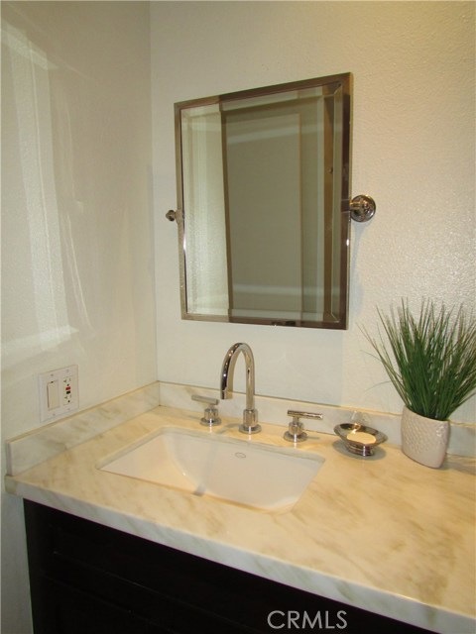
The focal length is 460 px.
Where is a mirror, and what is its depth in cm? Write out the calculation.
Position in the image: (266, 204)
Edge pixels: (260, 323), (272, 87)
Size in pixels = sqrt((272 - 260)**2 + (323 - 87)**2) = 236 px
Real size ~ 59.9 cm
Distance = focal length * real size / size in pixels = 460 * 59.9 / 236 = 116.8 cm
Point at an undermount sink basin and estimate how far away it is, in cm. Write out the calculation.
Position in the image: (220, 469)
Edge pixels: (109, 459), (311, 478)
Size in pixels = sqrt((311 - 109)**2 + (478 - 459)**2) = 203 px
Real size ~ 49.4 cm
Distance = focal length * real size / size in pixels = 460 * 49.4 / 203 = 111.9 cm
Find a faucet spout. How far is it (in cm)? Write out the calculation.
Position in the image: (250, 384)
Edge pixels: (234, 344), (251, 433)
Size in pixels = sqrt((251 - 234)**2 + (433 - 344)**2) = 91 px
Real size ~ 22.5 cm
Distance = focal length * real size / size in pixels = 460 * 22.5 / 91 = 113.7 cm
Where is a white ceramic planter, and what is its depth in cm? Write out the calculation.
Position in the image: (424, 438)
Edge pixels: (404, 407), (441, 464)
Size in pixels = sqrt((441 - 404)**2 + (464 - 407)**2) = 68 px
Real size ~ 14.3 cm
Distance = focal length * real size / size in pixels = 460 * 14.3 / 68 = 96.7 cm
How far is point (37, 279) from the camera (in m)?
0.993
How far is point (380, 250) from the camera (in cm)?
108.2
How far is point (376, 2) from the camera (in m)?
1.040
